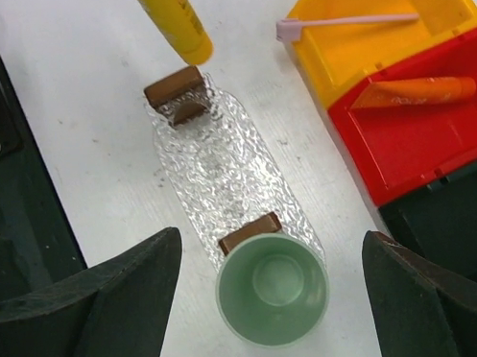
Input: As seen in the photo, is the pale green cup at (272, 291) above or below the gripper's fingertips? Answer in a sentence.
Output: The pale green cup at (272, 291) appears below the gripper's fingertips in the photo.
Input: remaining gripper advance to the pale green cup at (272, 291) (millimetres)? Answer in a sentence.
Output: Moving straight along its axis, the tool tip reaches the level of the pale green cup at (272, 291) after 102 mm.
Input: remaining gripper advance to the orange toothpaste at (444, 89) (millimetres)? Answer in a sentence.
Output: Moving straight along its axis, the tool tip reaches the level of the orange toothpaste at (444, 89) after 266 mm.
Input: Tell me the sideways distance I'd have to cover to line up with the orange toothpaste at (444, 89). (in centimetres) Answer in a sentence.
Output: The side offset from the fingertips to the orange toothpaste at (444, 89) works out to 18.5 cm to the right.
